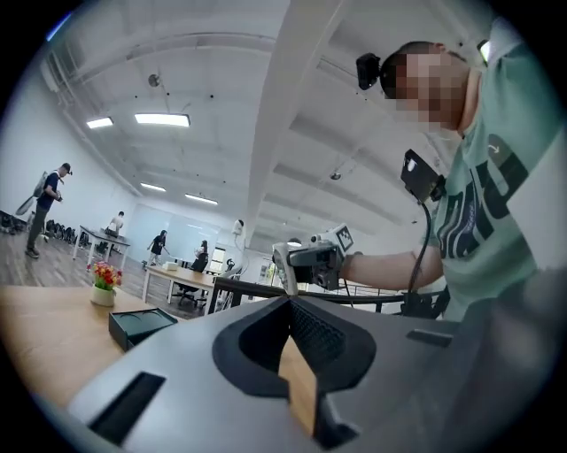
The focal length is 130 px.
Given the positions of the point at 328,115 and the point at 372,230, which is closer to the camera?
the point at 328,115

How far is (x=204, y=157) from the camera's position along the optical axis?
3341 mm

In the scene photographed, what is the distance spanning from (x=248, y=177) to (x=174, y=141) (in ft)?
8.20

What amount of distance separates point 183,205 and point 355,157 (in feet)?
20.84

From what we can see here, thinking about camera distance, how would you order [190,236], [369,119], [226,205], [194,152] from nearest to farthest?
[369,119] < [194,152] < [190,236] < [226,205]

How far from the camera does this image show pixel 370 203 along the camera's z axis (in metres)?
4.15

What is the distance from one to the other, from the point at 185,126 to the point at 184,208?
11.770 ft

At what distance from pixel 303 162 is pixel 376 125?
183.5 cm

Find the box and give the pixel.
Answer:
(141, 324)

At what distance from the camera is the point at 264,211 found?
5848 millimetres

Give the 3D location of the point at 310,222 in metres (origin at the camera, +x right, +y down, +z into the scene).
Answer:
(1.151, -0.271, 6.039)

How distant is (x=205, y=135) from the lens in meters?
2.60

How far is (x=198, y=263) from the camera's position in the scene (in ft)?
8.04

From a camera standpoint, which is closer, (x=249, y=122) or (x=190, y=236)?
(x=249, y=122)

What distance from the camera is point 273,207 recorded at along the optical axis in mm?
5362

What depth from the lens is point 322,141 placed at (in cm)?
221.8

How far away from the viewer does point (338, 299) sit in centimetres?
102.6

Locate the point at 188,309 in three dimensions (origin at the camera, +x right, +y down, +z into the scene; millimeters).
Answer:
(-1855, 1551, 1997)
